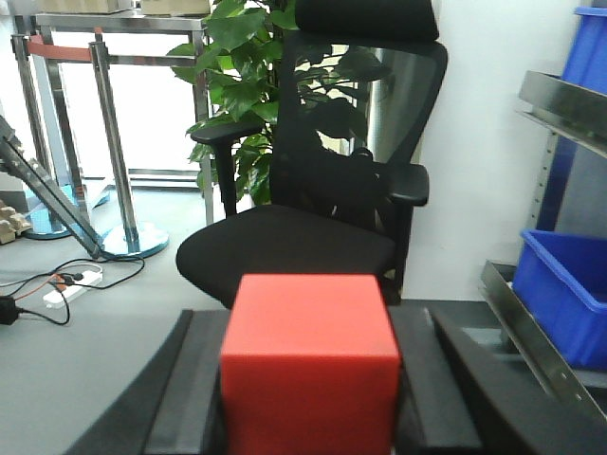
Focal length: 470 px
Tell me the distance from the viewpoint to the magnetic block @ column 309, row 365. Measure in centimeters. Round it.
8 centimeters.
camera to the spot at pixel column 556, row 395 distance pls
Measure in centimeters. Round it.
99 centimeters.
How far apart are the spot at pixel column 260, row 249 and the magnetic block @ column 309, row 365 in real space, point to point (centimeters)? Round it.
111 centimeters.
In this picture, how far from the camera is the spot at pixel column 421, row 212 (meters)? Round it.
1.43 meters.
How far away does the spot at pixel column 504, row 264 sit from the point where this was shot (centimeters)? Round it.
132 centimeters.
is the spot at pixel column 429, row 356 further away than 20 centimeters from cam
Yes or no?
No.
